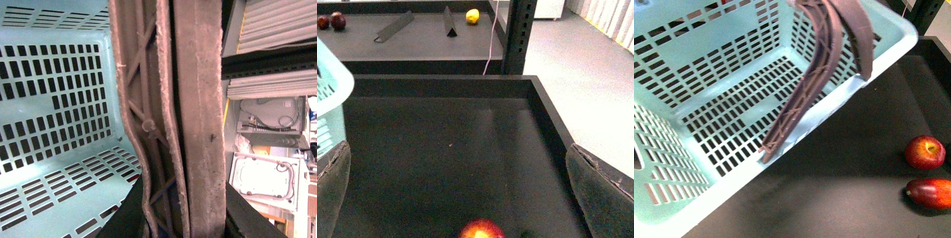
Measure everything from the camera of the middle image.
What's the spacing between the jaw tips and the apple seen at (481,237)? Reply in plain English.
Right now, the apple seen at (481,237) is 36.5 centimetres from the gripper tips.

